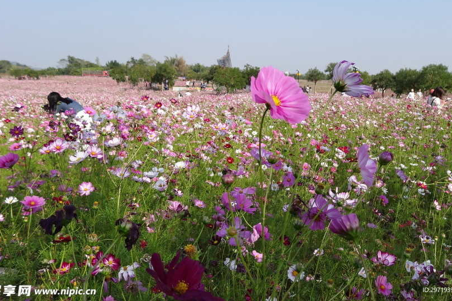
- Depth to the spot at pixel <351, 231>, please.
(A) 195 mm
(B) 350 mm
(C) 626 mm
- (B)
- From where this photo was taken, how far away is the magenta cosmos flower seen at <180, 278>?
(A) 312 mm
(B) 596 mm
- (A)
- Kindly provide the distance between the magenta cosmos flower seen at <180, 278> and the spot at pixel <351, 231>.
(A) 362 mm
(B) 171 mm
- (B)
